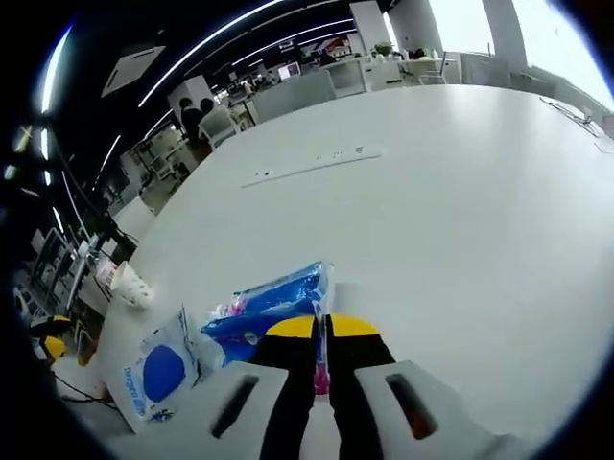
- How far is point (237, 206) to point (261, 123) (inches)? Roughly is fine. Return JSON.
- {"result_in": 33}
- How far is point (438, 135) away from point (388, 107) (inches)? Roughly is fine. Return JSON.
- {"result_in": 10}
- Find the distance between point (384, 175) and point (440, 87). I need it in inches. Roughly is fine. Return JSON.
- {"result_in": 28}
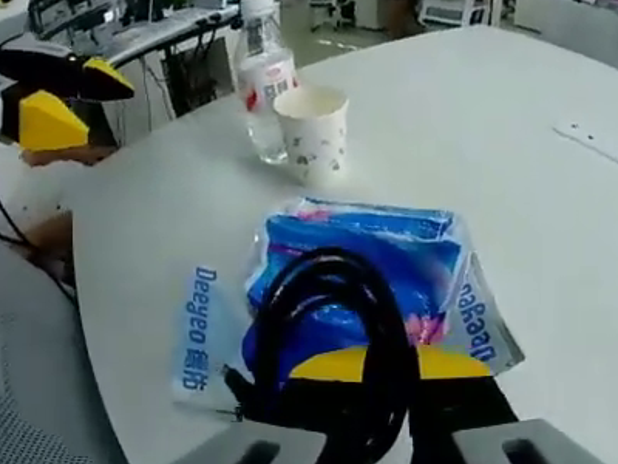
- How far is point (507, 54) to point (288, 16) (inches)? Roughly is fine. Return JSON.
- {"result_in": 175}
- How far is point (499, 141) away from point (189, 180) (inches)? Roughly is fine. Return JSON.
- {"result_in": 14}
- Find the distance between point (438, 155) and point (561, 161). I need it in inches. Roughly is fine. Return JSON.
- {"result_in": 6}
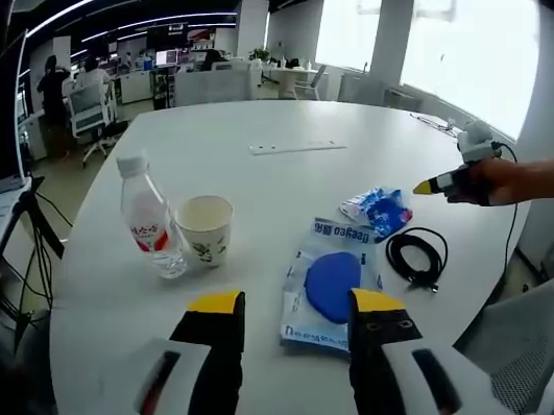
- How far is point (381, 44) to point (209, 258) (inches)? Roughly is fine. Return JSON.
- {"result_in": 136}
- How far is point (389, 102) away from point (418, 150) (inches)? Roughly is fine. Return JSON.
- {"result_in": 68}
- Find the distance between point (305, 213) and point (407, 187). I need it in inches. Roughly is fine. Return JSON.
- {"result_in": 12}
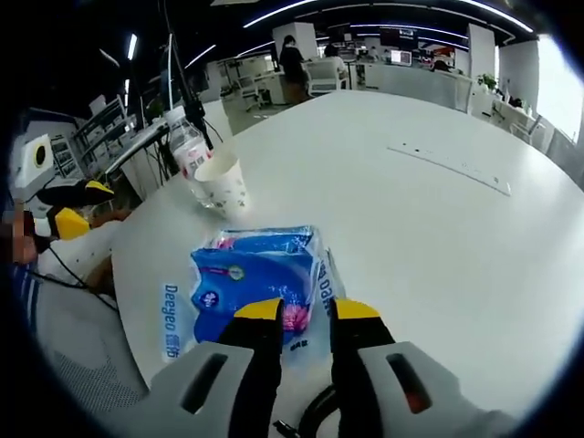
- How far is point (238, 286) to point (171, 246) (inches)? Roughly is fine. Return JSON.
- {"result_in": 7}
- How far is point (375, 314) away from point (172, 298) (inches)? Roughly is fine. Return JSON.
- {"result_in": 8}
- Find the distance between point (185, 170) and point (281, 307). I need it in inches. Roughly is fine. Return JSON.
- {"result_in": 10}
